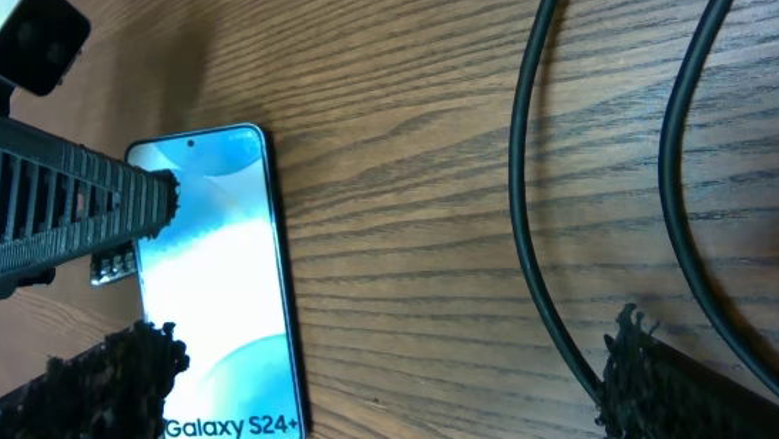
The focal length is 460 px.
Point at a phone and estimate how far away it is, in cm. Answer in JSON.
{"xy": [212, 262], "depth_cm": 22.3}
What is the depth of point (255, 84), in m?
0.228
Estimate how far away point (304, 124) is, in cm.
21.0
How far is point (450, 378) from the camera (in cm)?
17.3
